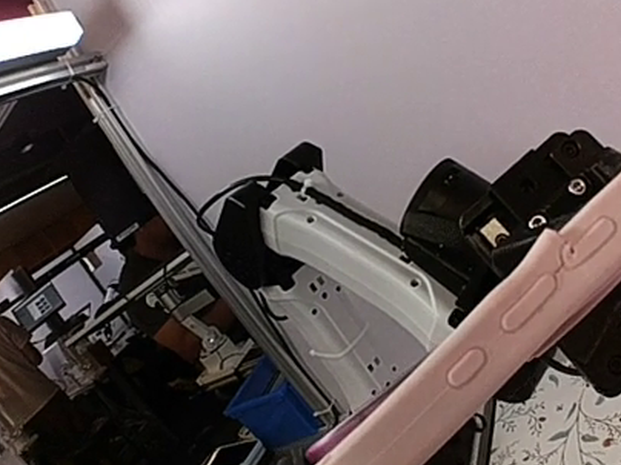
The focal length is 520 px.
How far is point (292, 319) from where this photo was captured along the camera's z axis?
49.8 cm

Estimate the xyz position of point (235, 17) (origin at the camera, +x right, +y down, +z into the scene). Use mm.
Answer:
(-104, -289, 664)

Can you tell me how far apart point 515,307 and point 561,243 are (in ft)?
0.04

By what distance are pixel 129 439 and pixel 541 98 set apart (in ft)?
11.24

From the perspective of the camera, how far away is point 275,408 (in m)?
0.88

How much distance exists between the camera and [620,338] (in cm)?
17.2

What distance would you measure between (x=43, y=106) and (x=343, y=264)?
4504 millimetres

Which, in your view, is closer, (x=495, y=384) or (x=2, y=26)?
(x=495, y=384)

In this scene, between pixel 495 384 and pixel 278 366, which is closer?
pixel 495 384

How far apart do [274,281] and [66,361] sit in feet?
10.47

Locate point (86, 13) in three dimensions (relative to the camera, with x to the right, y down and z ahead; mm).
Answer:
(-365, -348, 743)

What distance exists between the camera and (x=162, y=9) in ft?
2.29

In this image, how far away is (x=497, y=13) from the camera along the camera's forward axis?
54.7 cm

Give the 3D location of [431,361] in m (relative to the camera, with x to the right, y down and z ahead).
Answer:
(0.019, 0.020, 0.078)

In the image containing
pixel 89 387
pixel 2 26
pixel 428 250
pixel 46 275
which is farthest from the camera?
pixel 46 275

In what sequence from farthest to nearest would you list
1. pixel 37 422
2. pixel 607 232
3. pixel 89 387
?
pixel 89 387
pixel 37 422
pixel 607 232

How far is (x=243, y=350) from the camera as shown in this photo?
143.5cm

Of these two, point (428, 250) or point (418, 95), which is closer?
point (428, 250)

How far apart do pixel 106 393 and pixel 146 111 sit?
3.07 meters

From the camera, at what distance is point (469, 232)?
21.6cm

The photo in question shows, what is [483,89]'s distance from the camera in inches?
23.30

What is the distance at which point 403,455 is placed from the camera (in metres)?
0.08

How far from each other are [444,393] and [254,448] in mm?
908
